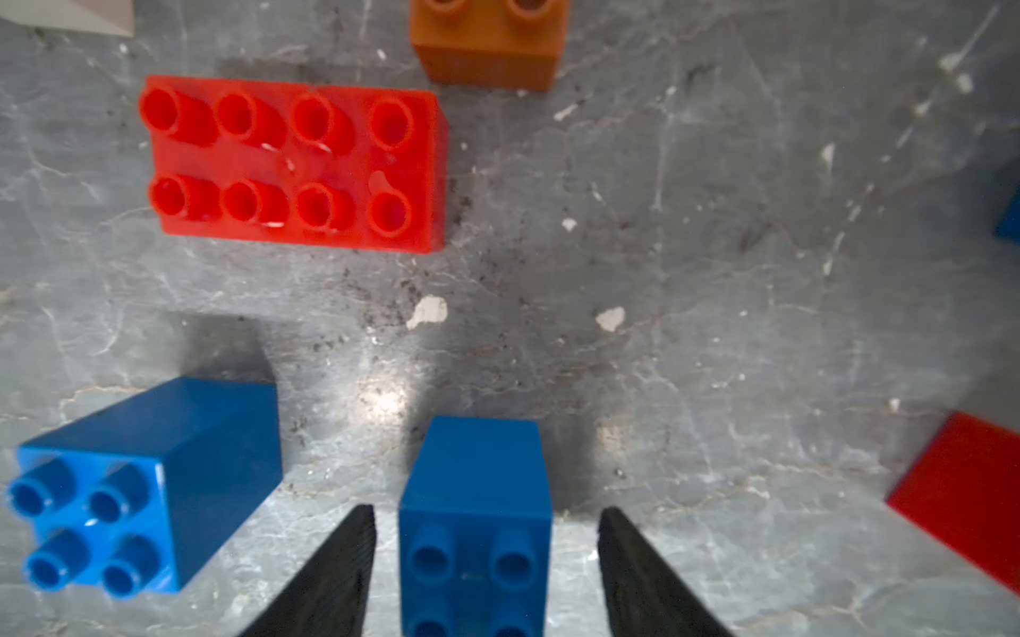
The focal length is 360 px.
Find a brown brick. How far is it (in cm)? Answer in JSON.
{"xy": [489, 44], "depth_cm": 7.3}
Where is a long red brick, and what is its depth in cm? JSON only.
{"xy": [292, 165], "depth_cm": 8.3}
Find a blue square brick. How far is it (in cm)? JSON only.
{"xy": [474, 497], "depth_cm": 7.5}
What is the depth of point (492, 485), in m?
0.079
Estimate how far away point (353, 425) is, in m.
0.111
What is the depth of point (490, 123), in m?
0.093
